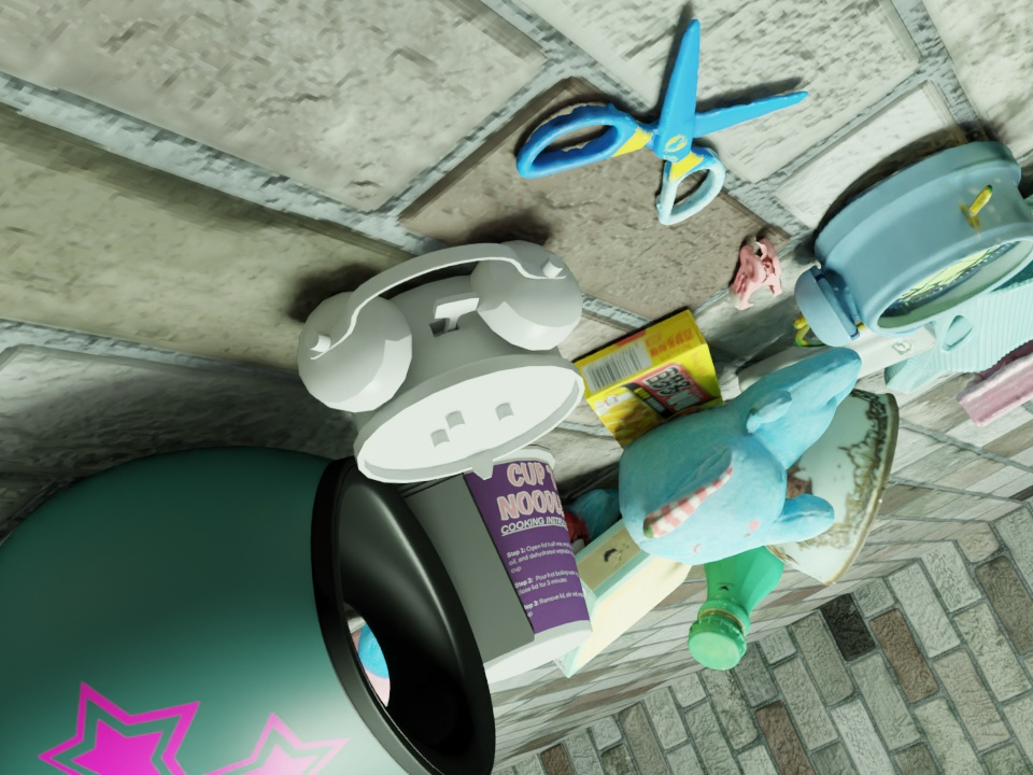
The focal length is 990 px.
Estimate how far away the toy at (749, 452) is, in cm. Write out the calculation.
Edges: (618, 475), (861, 368)
Physical size ~ 16.6 cm
Size in the image = sqrt((861 - 618)**2 + (475 - 368)**2) = 266 px
Depth = focal length * physical size / size in the image = 990 * 16.6 / 266 = 61.8 cm
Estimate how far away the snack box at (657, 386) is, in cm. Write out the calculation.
Edges: (586, 403), (709, 348)
Physical size ~ 8.4 cm
Size in the image = sqrt((709 - 586)**2 + (403 - 348)**2) = 135 px
Depth = focal length * physical size / size in the image = 990 * 8.4 / 135 = 61.6 cm
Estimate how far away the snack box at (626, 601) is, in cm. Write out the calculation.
Edges: (562, 673), (689, 565)
Physical size ~ 13.5 cm
Size in the image = sqrt((689 - 562)**2 + (673 - 565)**2) = 167 px
Depth = focal length * physical size / size in the image = 990 * 13.5 / 167 = 80.0 cm
